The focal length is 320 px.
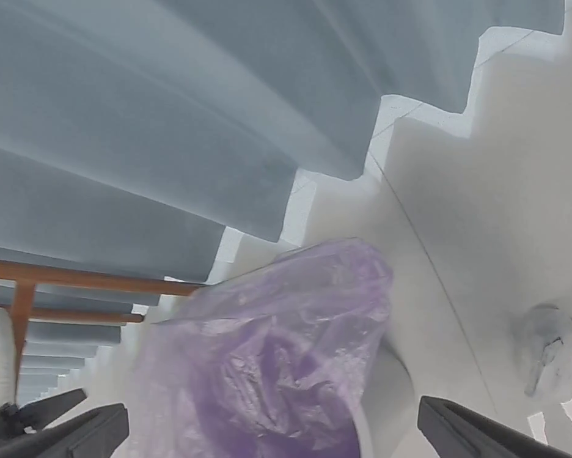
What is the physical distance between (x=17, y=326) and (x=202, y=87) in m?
0.43

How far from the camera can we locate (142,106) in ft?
1.07

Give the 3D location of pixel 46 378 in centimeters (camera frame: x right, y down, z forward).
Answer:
(-100.8, 61.3, 103.2)

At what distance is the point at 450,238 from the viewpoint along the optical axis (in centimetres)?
41.5

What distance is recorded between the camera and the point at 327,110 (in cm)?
37.3

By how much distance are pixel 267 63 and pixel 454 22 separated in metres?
0.21

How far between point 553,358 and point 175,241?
58.7 centimetres

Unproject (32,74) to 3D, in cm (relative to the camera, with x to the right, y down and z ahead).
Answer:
(-23.7, -15.1, 23.4)

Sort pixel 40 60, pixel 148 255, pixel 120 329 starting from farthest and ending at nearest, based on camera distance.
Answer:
pixel 120 329, pixel 148 255, pixel 40 60

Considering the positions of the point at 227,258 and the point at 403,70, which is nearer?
the point at 403,70

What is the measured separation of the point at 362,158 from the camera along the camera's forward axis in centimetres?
46.1

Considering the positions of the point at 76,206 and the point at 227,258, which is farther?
the point at 227,258

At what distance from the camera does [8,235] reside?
13.62 inches

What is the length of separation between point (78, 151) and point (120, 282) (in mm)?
263

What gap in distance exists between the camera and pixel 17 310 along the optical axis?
37.0cm

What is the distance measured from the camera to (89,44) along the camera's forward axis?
10.23 inches

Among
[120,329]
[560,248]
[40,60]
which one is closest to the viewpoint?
[40,60]

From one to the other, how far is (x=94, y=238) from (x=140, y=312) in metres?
0.46

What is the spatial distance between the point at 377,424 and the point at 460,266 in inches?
10.05

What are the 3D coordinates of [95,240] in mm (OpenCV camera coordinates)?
(-298, 13, 447)

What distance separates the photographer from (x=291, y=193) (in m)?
0.59

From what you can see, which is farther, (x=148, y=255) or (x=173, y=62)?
(x=148, y=255)

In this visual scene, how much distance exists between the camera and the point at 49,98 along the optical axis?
0.25 metres
